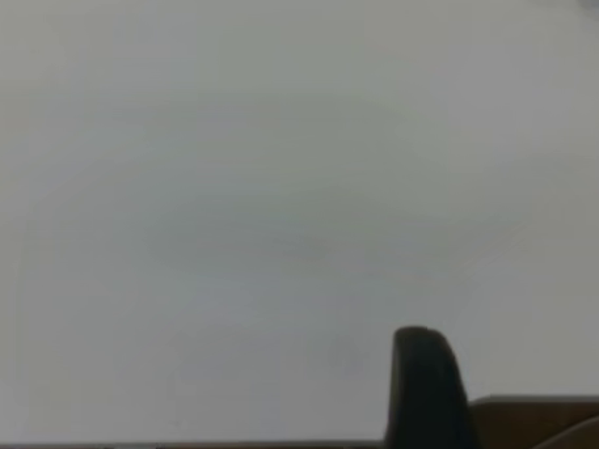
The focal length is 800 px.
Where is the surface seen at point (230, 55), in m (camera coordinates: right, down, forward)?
(-0.049, -0.120, 0.566)

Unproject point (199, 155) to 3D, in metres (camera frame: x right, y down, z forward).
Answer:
(-0.066, -0.046, 0.533)

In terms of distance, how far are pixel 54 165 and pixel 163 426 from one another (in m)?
0.187

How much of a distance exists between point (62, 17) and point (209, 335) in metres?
0.262

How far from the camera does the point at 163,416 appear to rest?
0.465 m

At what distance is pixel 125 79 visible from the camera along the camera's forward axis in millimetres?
555

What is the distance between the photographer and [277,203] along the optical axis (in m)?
0.520

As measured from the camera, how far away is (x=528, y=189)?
0.529m

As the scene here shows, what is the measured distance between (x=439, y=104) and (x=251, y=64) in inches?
5.30

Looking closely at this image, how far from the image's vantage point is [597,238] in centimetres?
51.6

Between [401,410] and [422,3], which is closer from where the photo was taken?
[401,410]

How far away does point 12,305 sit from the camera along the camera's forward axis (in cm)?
48.8

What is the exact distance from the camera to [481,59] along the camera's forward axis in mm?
570

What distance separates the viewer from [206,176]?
0.527m

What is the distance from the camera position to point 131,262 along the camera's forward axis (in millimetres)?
502

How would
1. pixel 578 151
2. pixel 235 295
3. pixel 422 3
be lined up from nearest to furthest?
pixel 235 295
pixel 578 151
pixel 422 3

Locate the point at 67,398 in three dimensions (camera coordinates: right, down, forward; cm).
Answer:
(-13.4, 10.1, 46.7)

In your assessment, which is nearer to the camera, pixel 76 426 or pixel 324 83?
pixel 76 426

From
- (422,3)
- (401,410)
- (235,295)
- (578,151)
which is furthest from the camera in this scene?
(422,3)

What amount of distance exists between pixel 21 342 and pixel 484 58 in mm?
362

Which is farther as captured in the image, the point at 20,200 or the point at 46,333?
the point at 20,200

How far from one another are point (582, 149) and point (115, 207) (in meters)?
0.311

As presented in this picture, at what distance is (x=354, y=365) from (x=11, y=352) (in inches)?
7.97
